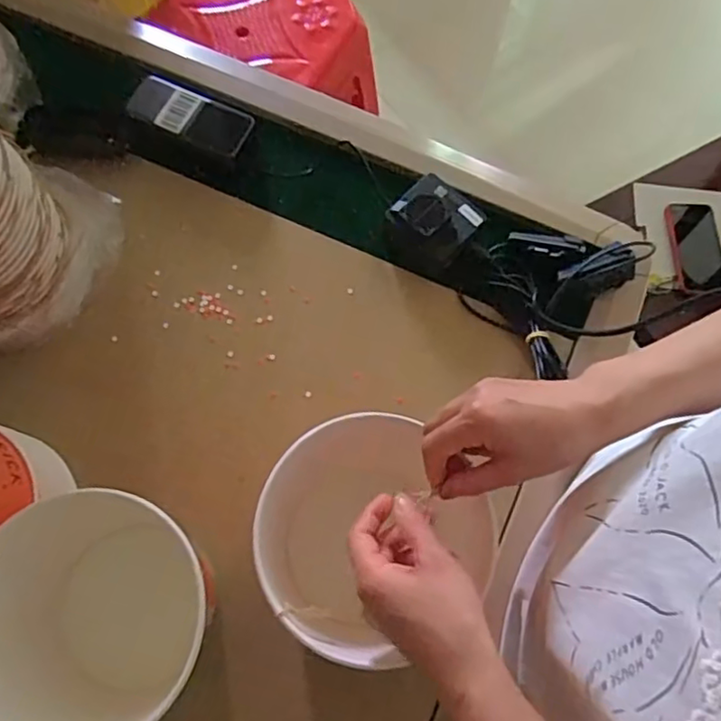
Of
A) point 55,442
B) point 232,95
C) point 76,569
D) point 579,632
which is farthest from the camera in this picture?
point 232,95

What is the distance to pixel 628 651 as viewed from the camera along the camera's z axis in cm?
29.2

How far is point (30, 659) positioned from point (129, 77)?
0.592 meters

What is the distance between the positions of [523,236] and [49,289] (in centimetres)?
46.3

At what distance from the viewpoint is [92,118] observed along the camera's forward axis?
2.237 feet

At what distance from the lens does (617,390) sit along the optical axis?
1.248 feet

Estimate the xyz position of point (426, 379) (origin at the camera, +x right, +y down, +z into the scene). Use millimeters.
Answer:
(64, 19, 598)

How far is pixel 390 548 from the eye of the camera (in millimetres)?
410

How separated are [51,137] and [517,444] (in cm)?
59.7

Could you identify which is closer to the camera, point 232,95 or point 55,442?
point 55,442

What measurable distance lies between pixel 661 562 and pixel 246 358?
40.5 cm

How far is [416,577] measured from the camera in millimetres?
353

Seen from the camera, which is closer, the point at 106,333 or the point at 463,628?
the point at 463,628

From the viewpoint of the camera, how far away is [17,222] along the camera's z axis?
50.9 centimetres

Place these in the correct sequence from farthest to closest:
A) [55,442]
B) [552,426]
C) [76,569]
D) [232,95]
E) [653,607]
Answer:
[232,95] → [55,442] → [76,569] → [552,426] → [653,607]

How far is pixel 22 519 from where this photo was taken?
43.6cm

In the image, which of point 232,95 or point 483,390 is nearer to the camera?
point 483,390

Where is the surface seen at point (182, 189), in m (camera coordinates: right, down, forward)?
(-0.183, -0.175, 0.634)

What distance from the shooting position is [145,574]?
470 mm

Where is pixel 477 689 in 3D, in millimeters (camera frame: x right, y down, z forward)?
(61, 172, 323)

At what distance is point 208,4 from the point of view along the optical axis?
95.6 cm

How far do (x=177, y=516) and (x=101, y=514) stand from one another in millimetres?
77
